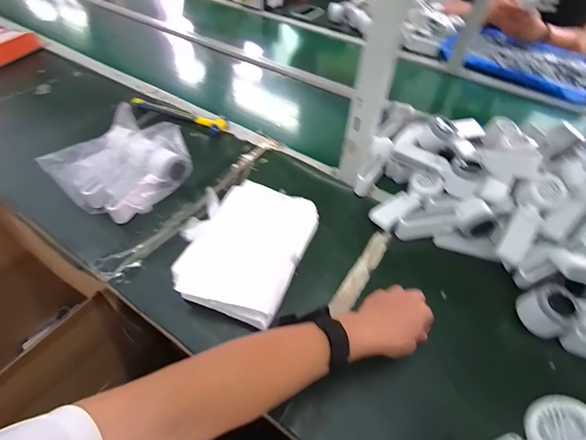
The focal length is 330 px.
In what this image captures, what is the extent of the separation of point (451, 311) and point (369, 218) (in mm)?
221

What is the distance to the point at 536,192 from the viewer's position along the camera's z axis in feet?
1.717

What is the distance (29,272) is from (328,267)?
888mm

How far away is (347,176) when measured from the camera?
2.106 feet

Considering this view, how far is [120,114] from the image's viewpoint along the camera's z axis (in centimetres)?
62.3

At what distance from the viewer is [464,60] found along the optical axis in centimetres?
102.9

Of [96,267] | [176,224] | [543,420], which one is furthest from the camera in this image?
[176,224]

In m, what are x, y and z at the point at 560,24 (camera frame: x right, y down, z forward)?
(1.019, -0.747, 1.245)

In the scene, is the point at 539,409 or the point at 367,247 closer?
the point at 539,409

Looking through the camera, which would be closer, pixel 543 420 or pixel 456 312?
pixel 543 420

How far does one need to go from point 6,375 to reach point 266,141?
0.622m

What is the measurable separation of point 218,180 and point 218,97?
164.9cm

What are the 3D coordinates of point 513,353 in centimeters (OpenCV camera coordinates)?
(32.6, 19.7, 48.2)

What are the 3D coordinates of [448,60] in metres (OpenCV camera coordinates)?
(0.494, -0.507, 1.038)

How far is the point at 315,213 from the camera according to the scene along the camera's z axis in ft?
1.850

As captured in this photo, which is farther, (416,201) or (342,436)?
(416,201)

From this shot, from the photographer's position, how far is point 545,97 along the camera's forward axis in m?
0.945

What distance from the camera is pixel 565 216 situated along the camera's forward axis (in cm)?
54.4

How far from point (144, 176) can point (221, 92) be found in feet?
5.628

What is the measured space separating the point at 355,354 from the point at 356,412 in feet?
0.784

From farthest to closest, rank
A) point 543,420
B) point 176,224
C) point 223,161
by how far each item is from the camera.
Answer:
point 223,161
point 176,224
point 543,420

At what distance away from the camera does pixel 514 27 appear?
1092 mm

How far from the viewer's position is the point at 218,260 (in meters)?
0.480
